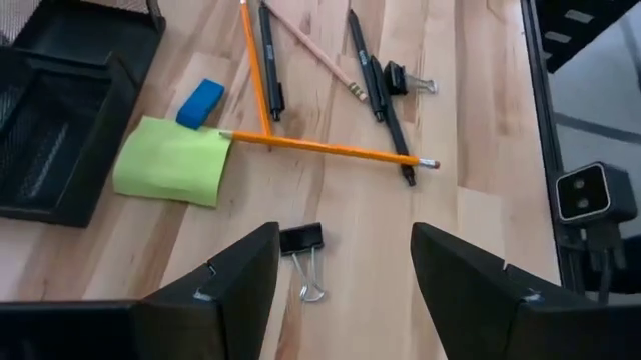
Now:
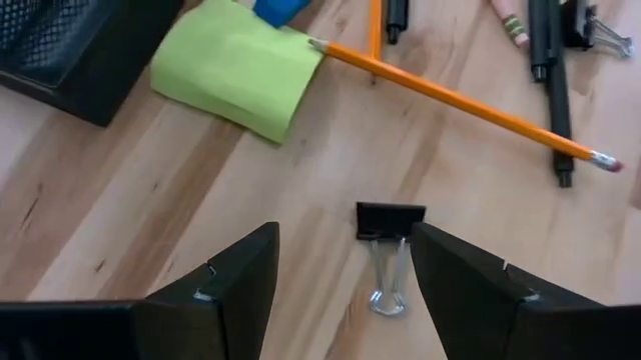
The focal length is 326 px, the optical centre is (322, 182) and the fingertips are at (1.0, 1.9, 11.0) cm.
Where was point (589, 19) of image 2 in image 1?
[402, 75]
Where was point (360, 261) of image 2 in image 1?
[287, 271]
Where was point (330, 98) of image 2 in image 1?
[243, 167]
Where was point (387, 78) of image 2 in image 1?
[278, 145]
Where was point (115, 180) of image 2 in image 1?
[101, 263]
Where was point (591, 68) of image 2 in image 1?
[414, 104]
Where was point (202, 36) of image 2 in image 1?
[144, 150]
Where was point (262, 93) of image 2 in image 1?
[195, 176]
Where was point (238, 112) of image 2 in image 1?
[181, 193]
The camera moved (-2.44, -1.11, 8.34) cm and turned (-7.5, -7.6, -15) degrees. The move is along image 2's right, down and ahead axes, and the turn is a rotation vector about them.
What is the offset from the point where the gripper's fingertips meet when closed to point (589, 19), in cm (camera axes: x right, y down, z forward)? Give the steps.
Same point in image 1: (402, 75)
Lens distortion: small
With the camera's turn undone = (402, 75) rotated by (7.5, 7.6, 15) degrees = (489, 52)
Parallax in x = 489 - 589 = -100 px
Pixels from centre = 489 - 322 = 167 px
Depth = (focal length * move right - pixels from centre * move ahead) / parallax = (326 * (-2.44) - 167 * 8.34) / (-100) = (-795.44 - 1392.78) / (-100) = -2188.22 / (-100) = 21.9 cm
Right of the camera ~ 18.2 cm
Down from the camera ~ -11.2 cm
From the fingertips = (right, down, depth) - fingertips = (18.2, -11.2, 21.9) - (1.0, 1.9, 11.0) = (17.2, -13.1, 10.9) cm
Is that point where the fingertips would close? no
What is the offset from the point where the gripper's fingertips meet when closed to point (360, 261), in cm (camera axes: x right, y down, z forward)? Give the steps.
Same point in image 1: (287, 271)
Lens distortion: small
With the camera's turn undone = (287, 271) rotated by (7.5, 7.6, 15) degrees = (315, 220)
Parallax in x = 315 - 360 = -45 px
Pixels from centre = 315 - 322 = -7 px
Depth = (focal length * move right - pixels from centre * move ahead) / parallax = (326 * (-2.44) - (-7) * 8.34) / (-45) = (-795.44 - (-58.38)) / (-45) = -737.06 / (-45) = 16.4 cm
Right of the camera = (x - centre x) * depth / focal length = (360 - 322) * 16.4 / 326 = 1.9 cm
Down from the camera = (y - centre y) * depth / focal length = (261 - 182) * 16.4 / 326 = 4.0 cm
From the fingertips = (right, down, depth) - fingertips = (1.9, 4.0, 16.4) - (1.0, 1.9, 11.0) = (0.9, 2.1, 5.4) cm
Is that point where the fingertips would close? no
